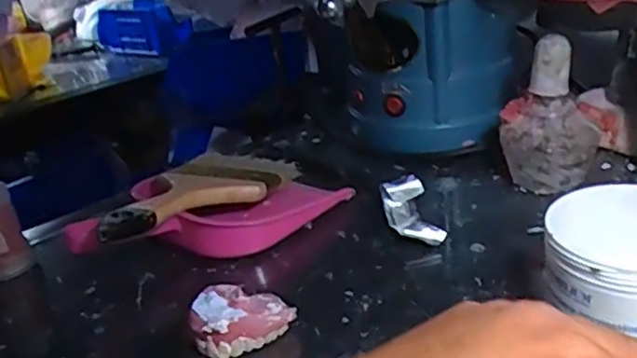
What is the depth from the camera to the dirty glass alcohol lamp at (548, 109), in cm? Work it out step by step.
Edge pixels: (536, 43), (582, 181)
Real size across the line of sight ~ 11.4 cm
Apparent size = sqrt((582 - 536)**2 + (181 - 43)**2) = 145 px
Focal length ~ 660 px
Depth = focal length * real size / apparent size = 660 * 11.4 / 145 = 51.9 cm
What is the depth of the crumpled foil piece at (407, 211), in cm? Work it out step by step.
Edge pixels: (402, 176), (437, 246)
Real size across the line of sight ~ 5.9 cm
Apparent size = sqrt((437 - 402)**2 + (246 - 176)**2) = 78 px
Depth = focal length * real size / apparent size = 660 * 5.9 / 78 = 49.9 cm
